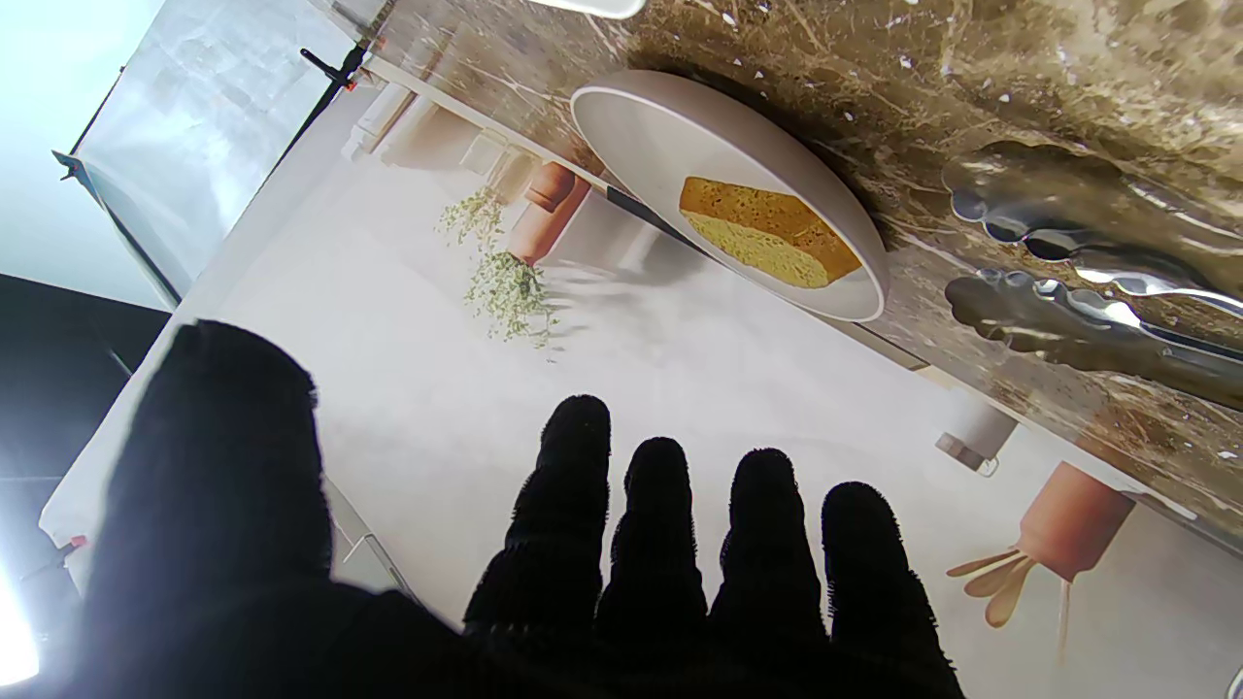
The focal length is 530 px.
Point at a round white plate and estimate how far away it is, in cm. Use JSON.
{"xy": [657, 147], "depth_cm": 39.2}
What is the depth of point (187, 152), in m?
2.884
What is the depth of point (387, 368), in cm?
88.7
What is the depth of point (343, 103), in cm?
107.3
